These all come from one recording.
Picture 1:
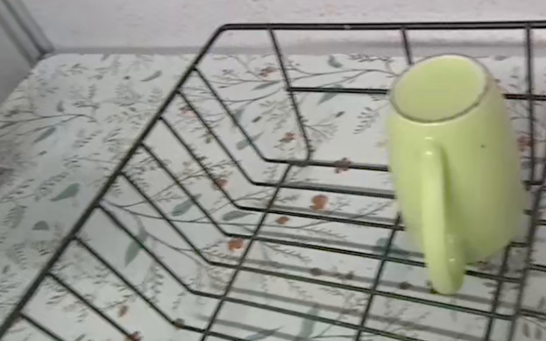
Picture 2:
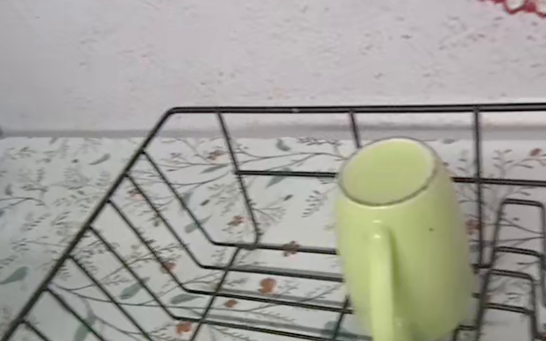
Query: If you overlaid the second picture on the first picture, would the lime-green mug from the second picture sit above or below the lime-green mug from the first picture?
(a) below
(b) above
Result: (a)
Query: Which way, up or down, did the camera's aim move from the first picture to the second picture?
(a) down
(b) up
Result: (b)
